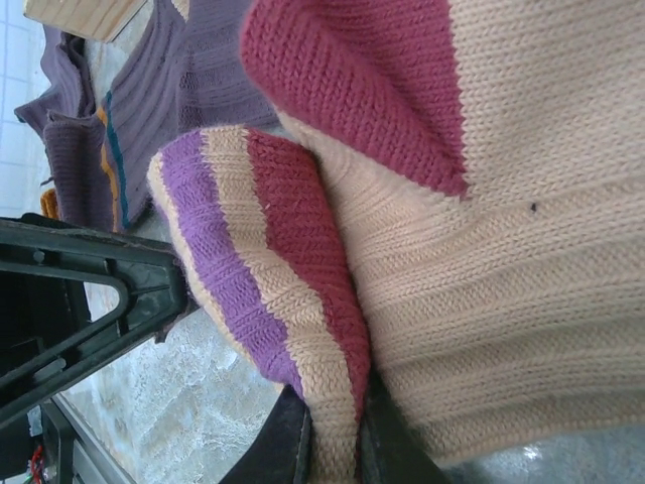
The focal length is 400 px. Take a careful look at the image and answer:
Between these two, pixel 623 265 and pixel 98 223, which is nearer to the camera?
pixel 623 265

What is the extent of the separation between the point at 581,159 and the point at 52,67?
41.4 cm

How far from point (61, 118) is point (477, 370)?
25.2 centimetres

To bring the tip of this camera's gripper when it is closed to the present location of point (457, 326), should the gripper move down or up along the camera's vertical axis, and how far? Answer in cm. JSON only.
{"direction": "up", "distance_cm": 1.8}

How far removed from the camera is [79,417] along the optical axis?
1.039 feet

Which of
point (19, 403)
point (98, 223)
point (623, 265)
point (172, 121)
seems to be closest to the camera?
point (623, 265)

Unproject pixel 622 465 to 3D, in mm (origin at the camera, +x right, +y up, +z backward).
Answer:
(48, -36, -63)

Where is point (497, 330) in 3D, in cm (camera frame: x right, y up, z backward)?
(3.2, -1.6, -7.4)

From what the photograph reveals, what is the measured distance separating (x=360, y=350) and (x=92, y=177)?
226mm

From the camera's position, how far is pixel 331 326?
0.08 meters

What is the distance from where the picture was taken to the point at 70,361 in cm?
9.2

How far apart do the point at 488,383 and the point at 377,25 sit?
0.07 meters

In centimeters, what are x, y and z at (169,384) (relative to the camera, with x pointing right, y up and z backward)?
(-7.6, -6.9, -18.9)

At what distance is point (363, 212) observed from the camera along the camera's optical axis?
8.9 centimetres

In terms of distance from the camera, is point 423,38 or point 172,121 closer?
point 423,38

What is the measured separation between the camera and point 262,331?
0.08m

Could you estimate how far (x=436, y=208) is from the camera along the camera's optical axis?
3.04 inches

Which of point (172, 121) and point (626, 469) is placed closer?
point (626, 469)

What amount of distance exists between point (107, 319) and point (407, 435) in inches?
2.89

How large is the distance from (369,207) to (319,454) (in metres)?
0.05

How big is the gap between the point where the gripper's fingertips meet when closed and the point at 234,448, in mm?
76

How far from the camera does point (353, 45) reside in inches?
2.76

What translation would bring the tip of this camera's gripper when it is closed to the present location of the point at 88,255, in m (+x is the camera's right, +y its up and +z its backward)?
(-0.060, 0.032, 0.000)

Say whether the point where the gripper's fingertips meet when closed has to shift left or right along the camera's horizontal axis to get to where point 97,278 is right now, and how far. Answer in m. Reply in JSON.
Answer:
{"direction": "left", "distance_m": 0.057}

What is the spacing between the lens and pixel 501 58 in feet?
0.20

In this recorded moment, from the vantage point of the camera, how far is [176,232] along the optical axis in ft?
0.28

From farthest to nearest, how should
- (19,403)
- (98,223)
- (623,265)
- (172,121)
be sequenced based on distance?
(98,223)
(172,121)
(19,403)
(623,265)
